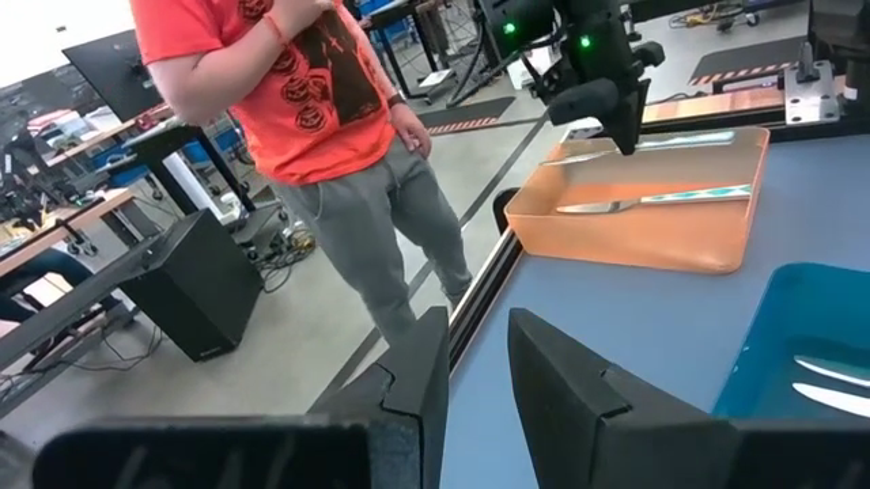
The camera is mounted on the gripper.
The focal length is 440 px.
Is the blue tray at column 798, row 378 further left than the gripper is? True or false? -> False
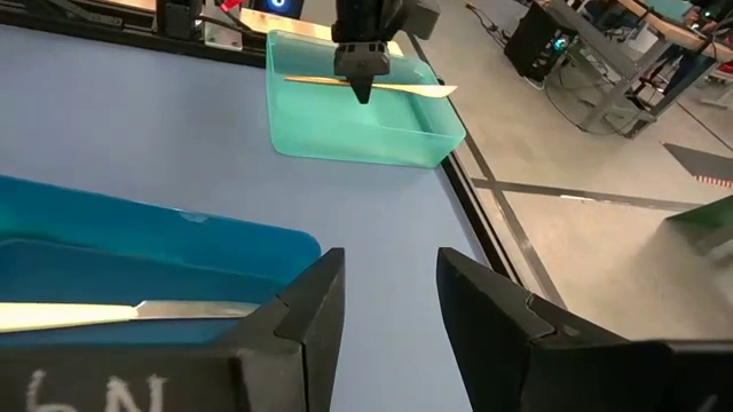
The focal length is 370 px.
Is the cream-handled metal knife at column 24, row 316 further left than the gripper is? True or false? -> True
